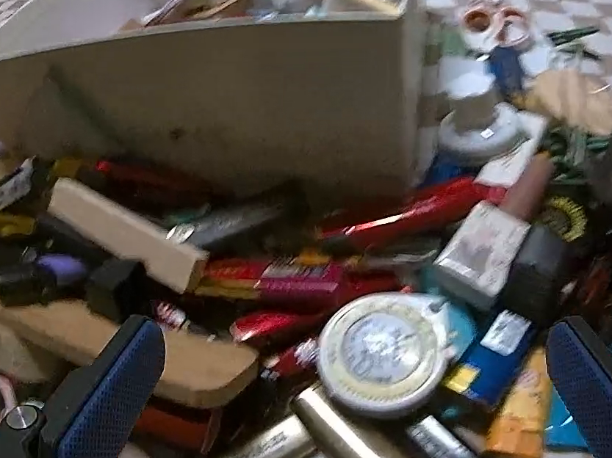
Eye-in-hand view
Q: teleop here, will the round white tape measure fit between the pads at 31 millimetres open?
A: no
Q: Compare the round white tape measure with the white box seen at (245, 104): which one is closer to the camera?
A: the round white tape measure
